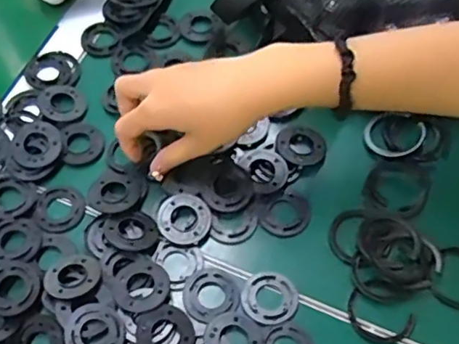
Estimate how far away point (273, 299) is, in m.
0.431
